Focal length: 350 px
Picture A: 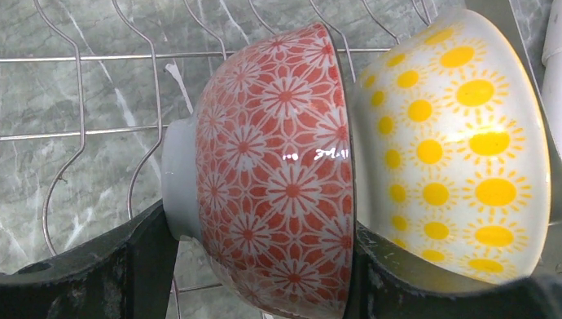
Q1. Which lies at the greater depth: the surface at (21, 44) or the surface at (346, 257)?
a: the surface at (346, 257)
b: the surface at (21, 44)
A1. b

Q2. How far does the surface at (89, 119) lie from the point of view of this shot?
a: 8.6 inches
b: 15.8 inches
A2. a

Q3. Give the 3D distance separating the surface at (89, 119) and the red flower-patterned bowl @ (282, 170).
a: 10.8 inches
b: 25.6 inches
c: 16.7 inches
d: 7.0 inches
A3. d

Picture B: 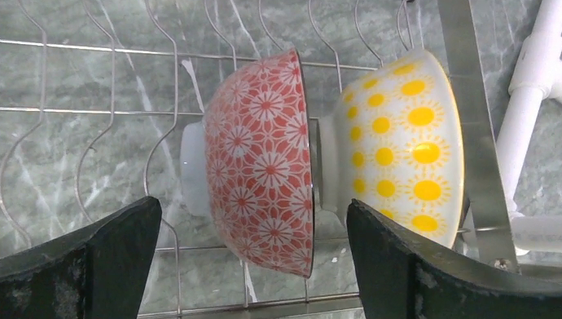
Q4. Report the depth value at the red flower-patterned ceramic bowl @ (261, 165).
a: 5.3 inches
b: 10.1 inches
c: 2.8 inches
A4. a

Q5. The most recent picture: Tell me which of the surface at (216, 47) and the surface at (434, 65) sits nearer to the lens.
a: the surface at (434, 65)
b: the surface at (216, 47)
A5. a

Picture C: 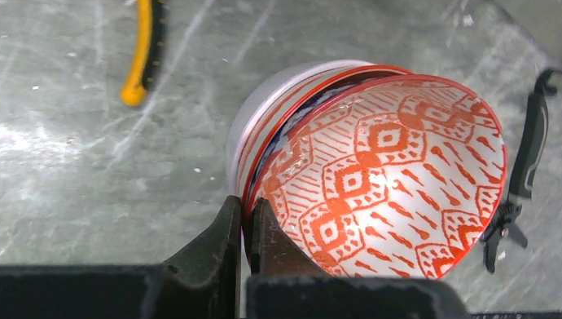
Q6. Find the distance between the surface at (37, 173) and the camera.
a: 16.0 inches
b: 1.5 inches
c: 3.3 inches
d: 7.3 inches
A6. d

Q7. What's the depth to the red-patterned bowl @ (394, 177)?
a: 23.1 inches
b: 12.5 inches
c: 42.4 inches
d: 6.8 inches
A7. d

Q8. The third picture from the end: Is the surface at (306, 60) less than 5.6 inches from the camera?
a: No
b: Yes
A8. b

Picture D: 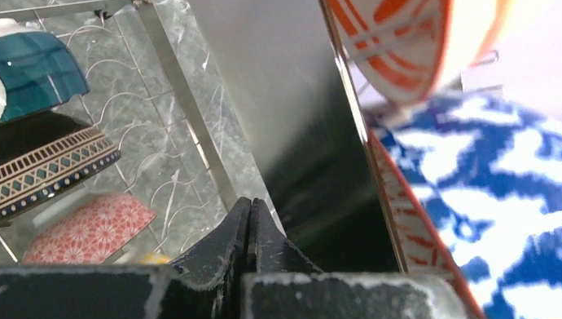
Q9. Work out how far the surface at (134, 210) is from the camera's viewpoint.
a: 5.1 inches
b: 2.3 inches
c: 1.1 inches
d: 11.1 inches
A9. d

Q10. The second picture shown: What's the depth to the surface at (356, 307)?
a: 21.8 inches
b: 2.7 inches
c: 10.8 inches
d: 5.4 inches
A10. c

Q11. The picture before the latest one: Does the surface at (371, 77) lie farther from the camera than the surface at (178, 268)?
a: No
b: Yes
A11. b

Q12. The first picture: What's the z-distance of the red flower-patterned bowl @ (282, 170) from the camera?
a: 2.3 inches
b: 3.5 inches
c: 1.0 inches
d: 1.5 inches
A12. b

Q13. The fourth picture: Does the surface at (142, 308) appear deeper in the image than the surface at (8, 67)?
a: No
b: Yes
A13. a

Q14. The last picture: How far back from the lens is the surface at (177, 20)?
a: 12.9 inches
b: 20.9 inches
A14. b

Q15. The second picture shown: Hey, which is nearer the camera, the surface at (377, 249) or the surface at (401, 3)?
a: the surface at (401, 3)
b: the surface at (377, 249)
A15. b

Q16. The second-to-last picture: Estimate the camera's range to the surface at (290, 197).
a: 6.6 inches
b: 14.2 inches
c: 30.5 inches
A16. a

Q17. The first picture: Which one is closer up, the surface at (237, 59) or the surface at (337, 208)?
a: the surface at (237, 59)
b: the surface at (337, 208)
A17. b

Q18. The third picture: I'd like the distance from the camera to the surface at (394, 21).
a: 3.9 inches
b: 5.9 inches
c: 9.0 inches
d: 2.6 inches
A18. c

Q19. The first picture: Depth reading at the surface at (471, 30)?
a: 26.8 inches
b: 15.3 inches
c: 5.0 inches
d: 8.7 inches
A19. c

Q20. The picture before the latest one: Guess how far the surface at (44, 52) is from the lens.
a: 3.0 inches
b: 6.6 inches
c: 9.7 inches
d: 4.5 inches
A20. b

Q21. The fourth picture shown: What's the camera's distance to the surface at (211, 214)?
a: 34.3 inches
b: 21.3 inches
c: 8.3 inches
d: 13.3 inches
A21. b

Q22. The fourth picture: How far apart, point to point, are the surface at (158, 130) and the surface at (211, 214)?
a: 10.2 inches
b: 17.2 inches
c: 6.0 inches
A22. c

